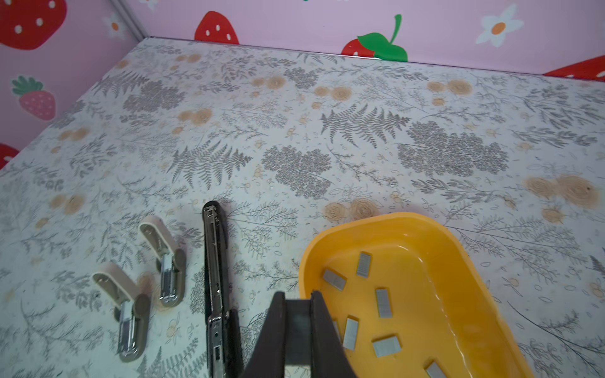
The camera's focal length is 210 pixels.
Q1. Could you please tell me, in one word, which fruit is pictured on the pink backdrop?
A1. Strawberry

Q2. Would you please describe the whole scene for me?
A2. A robot gripper or hand-held gripper reaches in from the bottom of the view, over a patterned surface. To the right is a yellow-orange container with several small grey pieces in it, and to the left are a long black stapler-like tool and two smaller objects with pale and dark parts. Behind them is a pink backdrop decorated with fruit and white flowers.

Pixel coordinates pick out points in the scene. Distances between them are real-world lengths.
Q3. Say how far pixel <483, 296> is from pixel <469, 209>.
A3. I'd say 13.9 centimeters.

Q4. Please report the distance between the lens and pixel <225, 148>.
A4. It's 39.4 centimeters away.

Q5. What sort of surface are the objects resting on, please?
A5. A pale surface with a leafy, floral print

